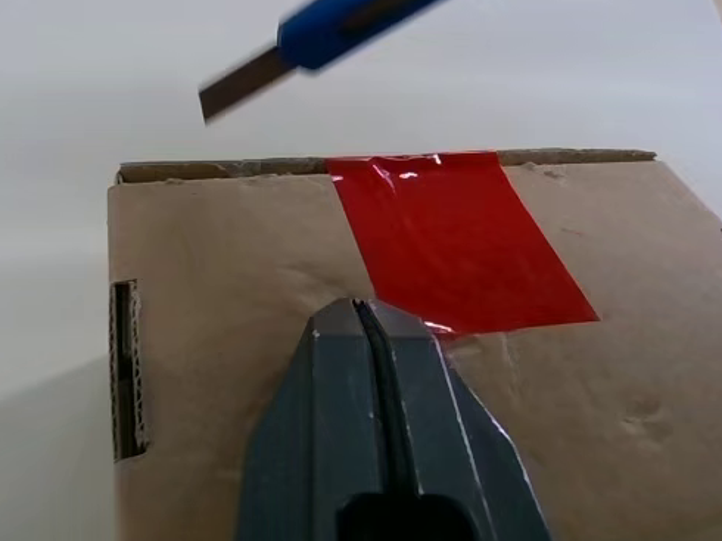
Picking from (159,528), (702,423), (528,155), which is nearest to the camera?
(159,528)

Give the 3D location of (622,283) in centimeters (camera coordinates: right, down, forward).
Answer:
(5.6, 0.3, 12.8)

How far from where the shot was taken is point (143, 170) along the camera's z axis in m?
0.122

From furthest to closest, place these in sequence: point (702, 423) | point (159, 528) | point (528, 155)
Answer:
1. point (528, 155)
2. point (702, 423)
3. point (159, 528)

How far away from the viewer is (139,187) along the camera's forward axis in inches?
4.67

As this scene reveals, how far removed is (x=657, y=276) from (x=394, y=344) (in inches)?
3.10

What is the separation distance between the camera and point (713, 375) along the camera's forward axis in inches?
4.52

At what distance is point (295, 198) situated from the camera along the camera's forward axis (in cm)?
12.6

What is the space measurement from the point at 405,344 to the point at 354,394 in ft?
0.049

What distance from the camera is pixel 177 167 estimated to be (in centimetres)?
12.4

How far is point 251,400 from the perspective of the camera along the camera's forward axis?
0.092 m

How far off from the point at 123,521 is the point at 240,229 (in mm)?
60

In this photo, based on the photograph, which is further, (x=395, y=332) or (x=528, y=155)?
(x=528, y=155)

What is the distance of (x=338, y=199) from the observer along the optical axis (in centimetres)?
12.8

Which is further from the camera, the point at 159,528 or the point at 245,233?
the point at 245,233

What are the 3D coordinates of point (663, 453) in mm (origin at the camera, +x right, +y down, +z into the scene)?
(52, 32, 102)

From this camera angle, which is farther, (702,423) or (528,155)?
(528,155)

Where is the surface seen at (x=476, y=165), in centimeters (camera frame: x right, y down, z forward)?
(2.8, -2.6, 14.6)

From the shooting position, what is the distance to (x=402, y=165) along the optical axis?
0.141 metres

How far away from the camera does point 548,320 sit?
116 mm

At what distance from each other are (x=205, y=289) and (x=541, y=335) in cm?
6.5

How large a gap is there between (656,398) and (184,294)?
0.089m

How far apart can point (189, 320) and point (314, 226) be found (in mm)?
34
